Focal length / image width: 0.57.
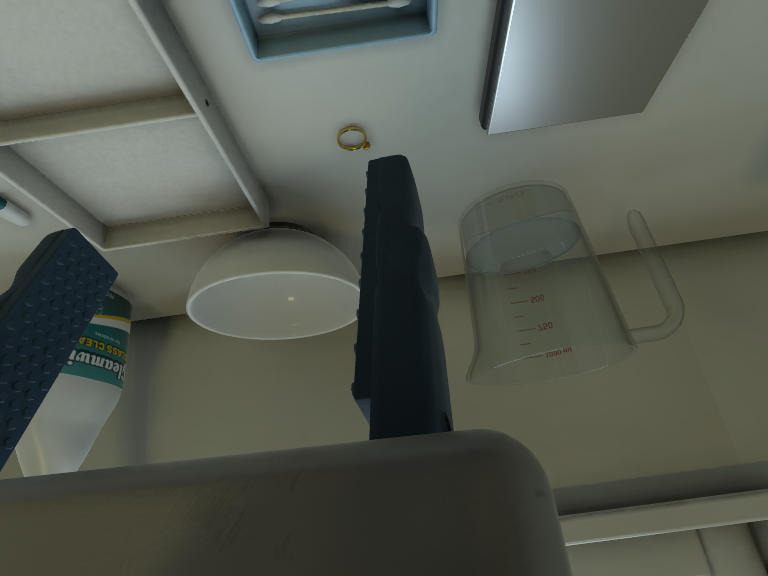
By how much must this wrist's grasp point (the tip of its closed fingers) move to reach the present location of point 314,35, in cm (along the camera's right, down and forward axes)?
(-3.2, -9.8, 9.1)

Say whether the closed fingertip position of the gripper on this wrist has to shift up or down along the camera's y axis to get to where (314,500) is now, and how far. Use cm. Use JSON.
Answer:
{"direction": "down", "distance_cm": 5.3}

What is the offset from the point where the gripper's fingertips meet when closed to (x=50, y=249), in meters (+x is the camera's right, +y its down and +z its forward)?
(-0.099, 0.017, 0.003)

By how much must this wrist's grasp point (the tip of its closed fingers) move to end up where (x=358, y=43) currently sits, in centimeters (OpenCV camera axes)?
(-1.0, -9.1, 8.7)

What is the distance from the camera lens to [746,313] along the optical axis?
0.500 m

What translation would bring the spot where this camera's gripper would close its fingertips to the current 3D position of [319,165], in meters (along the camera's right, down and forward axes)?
(-0.044, -0.060, 0.191)

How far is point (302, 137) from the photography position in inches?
11.72

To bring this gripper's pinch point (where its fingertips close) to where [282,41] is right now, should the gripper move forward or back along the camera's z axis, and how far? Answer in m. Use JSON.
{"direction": "forward", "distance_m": 0.091}

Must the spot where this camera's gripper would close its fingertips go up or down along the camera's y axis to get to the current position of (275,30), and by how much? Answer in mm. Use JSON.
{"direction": "up", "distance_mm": 99}

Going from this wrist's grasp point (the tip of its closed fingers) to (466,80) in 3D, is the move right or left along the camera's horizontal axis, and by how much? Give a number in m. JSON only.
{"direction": "right", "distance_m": 0.052}

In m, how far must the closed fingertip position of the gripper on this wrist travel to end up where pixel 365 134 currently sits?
0.179

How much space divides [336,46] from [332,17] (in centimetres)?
1.5

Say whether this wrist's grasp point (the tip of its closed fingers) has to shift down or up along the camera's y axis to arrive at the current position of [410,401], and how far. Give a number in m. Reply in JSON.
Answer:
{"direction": "down", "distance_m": 0.046}

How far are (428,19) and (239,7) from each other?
3.51 inches

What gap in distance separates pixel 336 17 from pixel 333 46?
0.048ft

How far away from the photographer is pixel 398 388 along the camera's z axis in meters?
0.072

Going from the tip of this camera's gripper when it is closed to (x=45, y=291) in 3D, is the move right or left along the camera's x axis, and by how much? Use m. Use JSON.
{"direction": "left", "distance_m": 0.095}

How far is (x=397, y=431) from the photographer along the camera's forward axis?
0.219 feet

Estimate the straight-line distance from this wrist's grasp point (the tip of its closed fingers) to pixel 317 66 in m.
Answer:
0.154

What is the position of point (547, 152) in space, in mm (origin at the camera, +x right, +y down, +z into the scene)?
(124, -103, 343)
